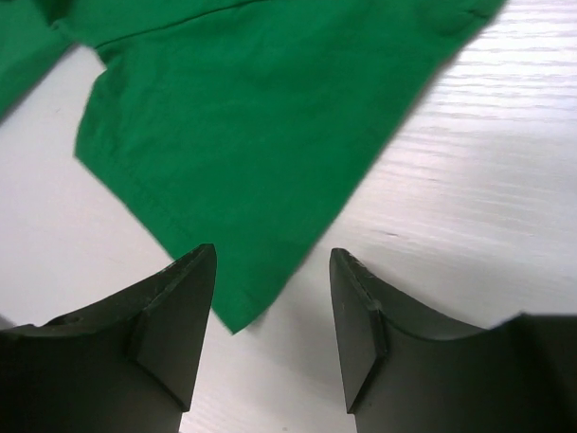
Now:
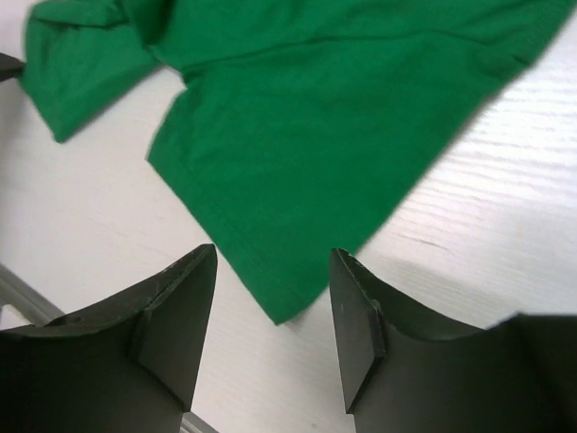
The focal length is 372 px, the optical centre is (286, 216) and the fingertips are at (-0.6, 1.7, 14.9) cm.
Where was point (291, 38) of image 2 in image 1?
[215, 1]
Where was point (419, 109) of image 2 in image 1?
[366, 81]
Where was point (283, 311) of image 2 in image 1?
[240, 317]
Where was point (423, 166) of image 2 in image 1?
[375, 148]
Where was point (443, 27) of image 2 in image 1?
out of view
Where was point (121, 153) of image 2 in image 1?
[47, 149]
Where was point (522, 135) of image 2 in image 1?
[484, 105]
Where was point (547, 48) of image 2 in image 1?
out of view
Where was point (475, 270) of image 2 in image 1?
[439, 261]
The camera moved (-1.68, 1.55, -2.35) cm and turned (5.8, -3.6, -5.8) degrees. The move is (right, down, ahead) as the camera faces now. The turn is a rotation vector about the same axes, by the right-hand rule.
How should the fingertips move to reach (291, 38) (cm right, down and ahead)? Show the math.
Match in image 1: (215, 1)
Lens distortion: small
Corrected for the turn = (215, 1) rotated by (-5.8, 3.6, 5.8) degrees = (261, 46)
Parallax in x = 261 - 291 = -30 px
Pixels from centre = 261 - 286 = -25 px
Depth = (focal length * move right - pixels from centre * move ahead) / parallax = (372 * (-1.68) - (-25) * (-2.35)) / (-30) = (-624.96 - 58.75) / (-30) = -683.71 / (-30) = 22.8 cm
Right of the camera = (x - centre x) * depth / focal length = (291 - 286) * 22.8 / 372 = 0.3 cm
Down from the camera = (y - centre y) * depth / focal length = (38 - 216) * 22.8 / 372 = -10.9 cm
Offset = (right, down, depth) - fingertips = (0.3, -10.9, 22.8) - (-0.6, 1.7, 14.9) = (0.9, -12.6, 7.9) cm
Between the fingers? no
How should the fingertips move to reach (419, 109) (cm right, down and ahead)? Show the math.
Match in image 1: (366, 81)
Lens distortion: small
Corrected for the turn = (366, 81) rotated by (-5.8, 3.6, 5.8) degrees = (399, 130)
Parallax in y = 130 - 109 = 21 px
Pixels from centre = 130 - 216 = -86 px
Depth = (focal length * move down - pixels from centre * move ahead) / parallax = (372 * 1.55 - (-86) * (-2.35)) / 21 = (576.6 - 202.1) / 21 = 374.5 / 21 = 17.8 cm
Right of the camera = (x - centre x) * depth / focal length = (419 - 286) * 17.8 / 372 = 6.4 cm
Down from the camera = (y - centre y) * depth / focal length = (109 - 216) * 17.8 / 372 = -5.1 cm
Offset = (right, down, depth) - fingertips = (6.4, -5.1, 17.8) - (-0.6, 1.7, 14.9) = (7.0, -6.8, 2.9) cm
Between the fingers? no
